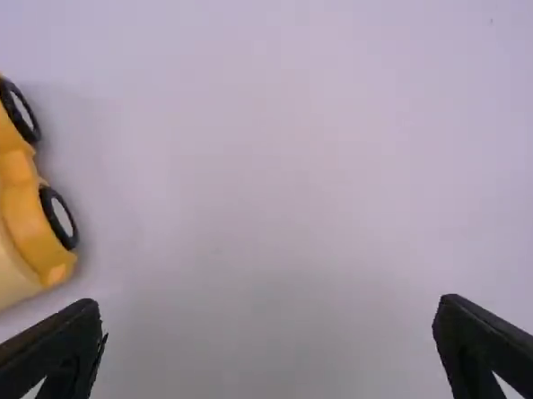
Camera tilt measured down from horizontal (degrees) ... 73
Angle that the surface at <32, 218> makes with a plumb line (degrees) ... 64
